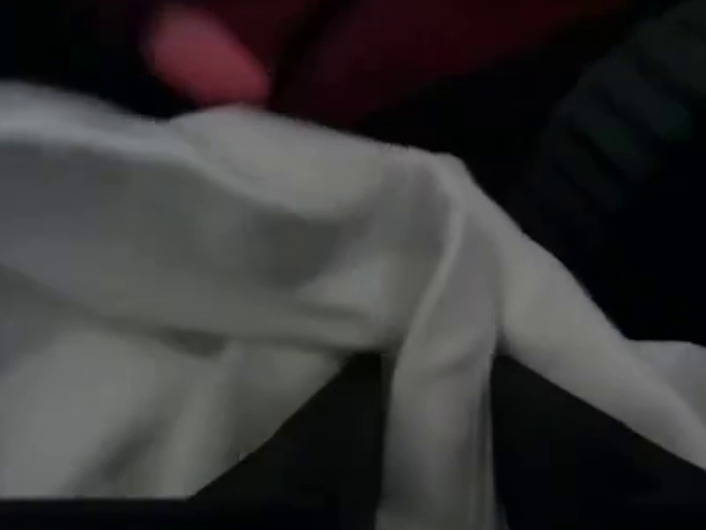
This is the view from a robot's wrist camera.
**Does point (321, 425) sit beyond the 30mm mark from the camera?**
yes

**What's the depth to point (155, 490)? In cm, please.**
Roughly 10.4cm from the viewpoint.

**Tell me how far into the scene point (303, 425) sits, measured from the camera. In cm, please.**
About 7.4cm from the camera.

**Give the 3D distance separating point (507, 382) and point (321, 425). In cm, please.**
roughly 3.3cm

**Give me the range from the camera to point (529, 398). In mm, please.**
I'd say 82mm.

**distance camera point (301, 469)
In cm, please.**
It's 6.2cm away.

